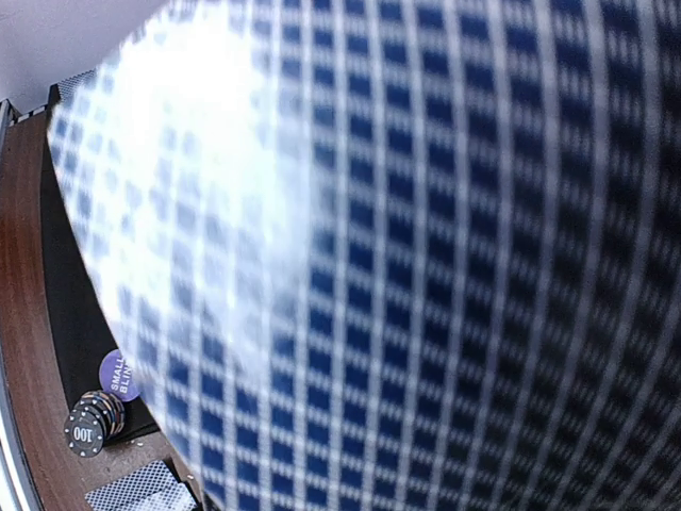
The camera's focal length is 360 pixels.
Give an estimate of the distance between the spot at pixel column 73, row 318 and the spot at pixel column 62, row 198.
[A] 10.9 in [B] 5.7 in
[B]

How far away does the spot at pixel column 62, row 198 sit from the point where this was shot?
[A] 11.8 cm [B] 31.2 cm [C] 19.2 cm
[B]

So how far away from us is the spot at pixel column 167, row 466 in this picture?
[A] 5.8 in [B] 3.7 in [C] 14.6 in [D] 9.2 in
[D]

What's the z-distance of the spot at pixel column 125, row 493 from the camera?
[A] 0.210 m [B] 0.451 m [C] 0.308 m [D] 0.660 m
[A]

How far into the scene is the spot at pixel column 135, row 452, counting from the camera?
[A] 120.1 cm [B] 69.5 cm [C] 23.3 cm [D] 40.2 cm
[C]

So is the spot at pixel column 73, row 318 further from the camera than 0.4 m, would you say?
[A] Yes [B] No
[B]

